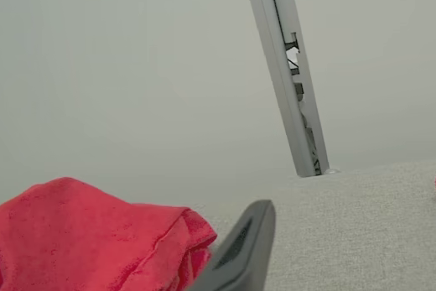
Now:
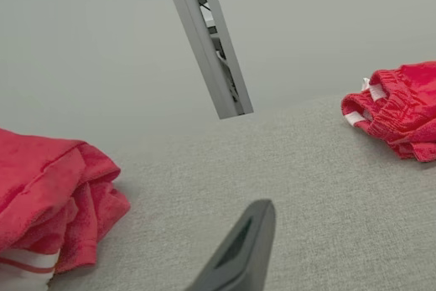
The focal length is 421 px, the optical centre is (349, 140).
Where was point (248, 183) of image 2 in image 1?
[341, 261]
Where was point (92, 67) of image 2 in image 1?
[182, 112]
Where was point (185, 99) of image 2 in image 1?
[264, 146]
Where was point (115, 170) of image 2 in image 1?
[213, 236]
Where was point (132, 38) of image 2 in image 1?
[222, 87]
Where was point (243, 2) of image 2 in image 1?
[328, 58]
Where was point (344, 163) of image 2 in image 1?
out of view
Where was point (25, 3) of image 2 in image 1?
[130, 51]
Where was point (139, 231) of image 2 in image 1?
out of view
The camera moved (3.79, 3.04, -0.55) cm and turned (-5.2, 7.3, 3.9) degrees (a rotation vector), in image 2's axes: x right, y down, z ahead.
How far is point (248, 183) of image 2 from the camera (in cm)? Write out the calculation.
In image 1: (341, 261)
Lens distortion: small
Without the rotation = (341, 261) rotated by (5.2, -7.3, -3.9) degrees = (295, 224)
Parallax in x = 295 − 248 = 47 px
Pixels from centre = 295 − 349 = -54 px
Depth = (focal length × move right − pixels from centre × move ahead) ÷ parallax = (421 × 3.79 − (-54) × (-0.55)) ÷ 47 = (1595.59 − 29.7) ÷ 47 = 1565.89 ÷ 47 = 33.3 cm
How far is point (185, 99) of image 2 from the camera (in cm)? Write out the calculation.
In image 1: (264, 146)
Lens distortion: small
Without the rotation = (264, 146) rotated by (5.2, -7.3, -3.9) degrees = (205, 115)
Parallax in x = 205 − 185 = 20 px
Pixels from centre = 205 − 349 = -144 px
Depth = (focal length × move right − pixels from centre × move ahead) ÷ parallax = (421 × 3.79 − (-144) × (-0.55)) ÷ 20 = (1595.59 − 79.2) ÷ 20 = 1516.39 ÷ 20 = 75.8 cm
